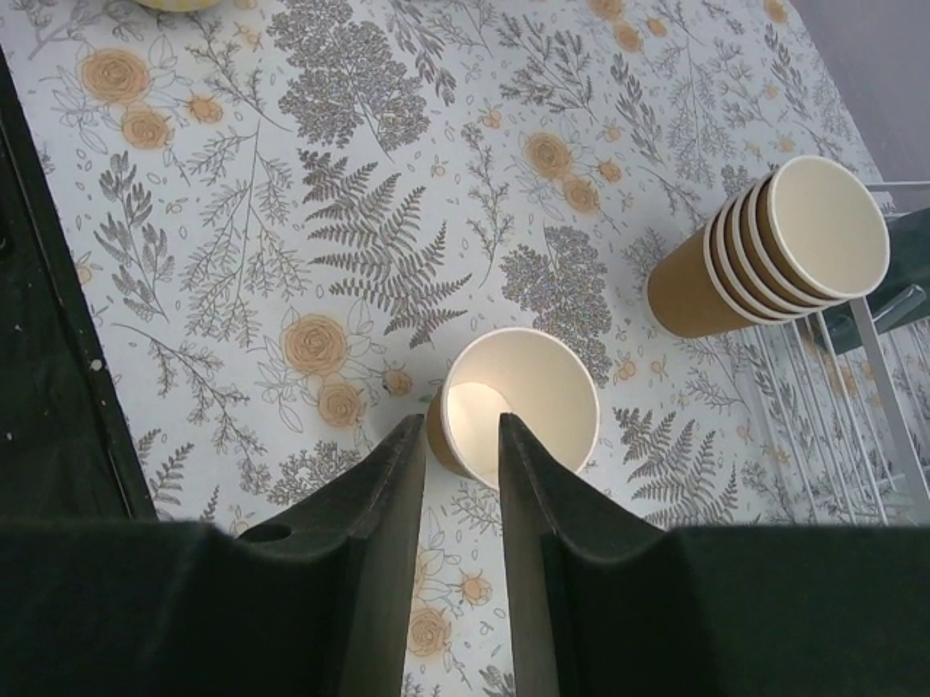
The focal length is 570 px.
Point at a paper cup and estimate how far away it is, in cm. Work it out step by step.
Position in the image: (821, 221)
Endpoints: (781, 168), (865, 293)
Span in the image = sqrt((865 - 781)^2 + (293 - 168)^2) = 151 px
True span: about 8.5 cm
Depth = focal length * true span / span in the image = 570 * 8.5 / 151 = 32.1 cm
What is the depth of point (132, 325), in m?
0.332
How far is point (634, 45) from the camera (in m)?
0.509
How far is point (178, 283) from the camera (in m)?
0.345
